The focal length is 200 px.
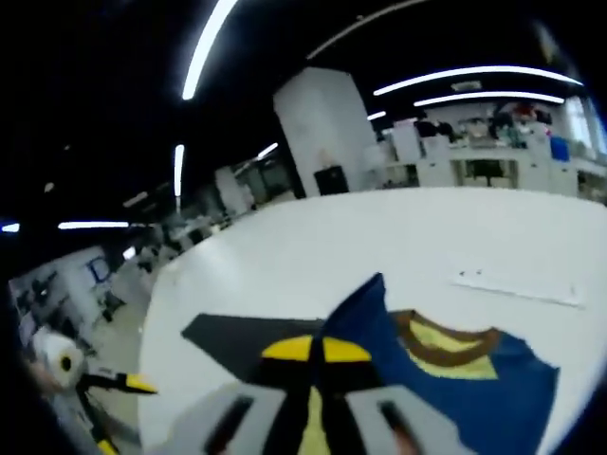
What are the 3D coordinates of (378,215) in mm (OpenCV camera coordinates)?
(231, -102, 660)

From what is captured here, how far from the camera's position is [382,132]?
4083mm

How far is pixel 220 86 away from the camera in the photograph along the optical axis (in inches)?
87.56

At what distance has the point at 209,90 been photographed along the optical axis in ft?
7.149

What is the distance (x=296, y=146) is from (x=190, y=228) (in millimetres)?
3508

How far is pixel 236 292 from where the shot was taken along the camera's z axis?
0.479 m

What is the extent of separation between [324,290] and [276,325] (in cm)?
11.5

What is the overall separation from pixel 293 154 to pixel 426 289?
3.106 metres

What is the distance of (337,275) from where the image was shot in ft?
1.349

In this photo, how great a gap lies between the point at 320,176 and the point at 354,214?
197.1 centimetres

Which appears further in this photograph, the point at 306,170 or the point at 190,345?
the point at 306,170

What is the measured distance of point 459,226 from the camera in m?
0.404

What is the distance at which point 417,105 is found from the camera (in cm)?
377.5

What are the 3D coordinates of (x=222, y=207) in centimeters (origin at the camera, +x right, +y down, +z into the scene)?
(-242.6, -102.1, 492.6)

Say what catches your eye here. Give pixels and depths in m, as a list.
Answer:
- collar [446, 336]: 0.182 m

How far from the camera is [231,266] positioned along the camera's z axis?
667 mm

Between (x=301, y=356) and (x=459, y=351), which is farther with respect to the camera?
(x=459, y=351)

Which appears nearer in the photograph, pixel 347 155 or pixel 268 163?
pixel 347 155
